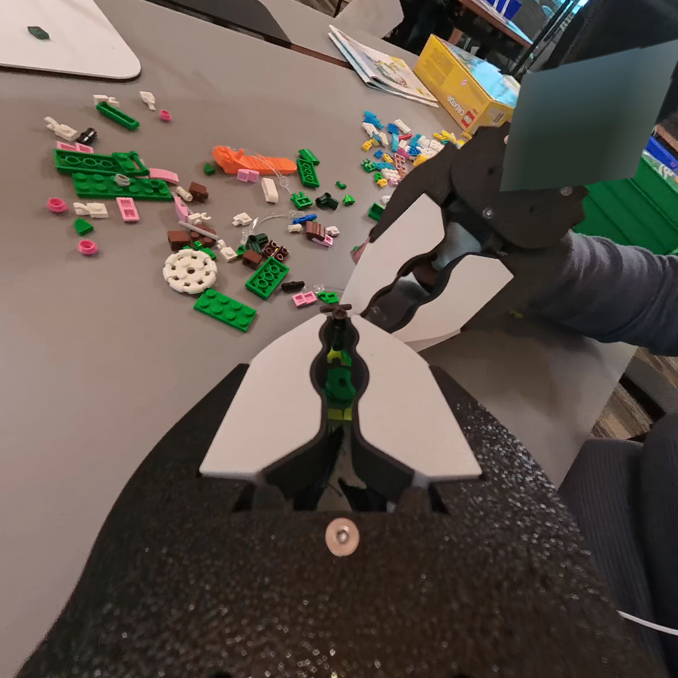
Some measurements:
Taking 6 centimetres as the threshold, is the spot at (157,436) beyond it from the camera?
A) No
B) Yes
B) Yes
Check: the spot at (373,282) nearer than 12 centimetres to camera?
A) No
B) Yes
A) No
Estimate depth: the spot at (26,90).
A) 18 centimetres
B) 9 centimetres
A) 18 centimetres
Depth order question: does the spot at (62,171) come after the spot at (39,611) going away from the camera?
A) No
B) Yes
B) Yes
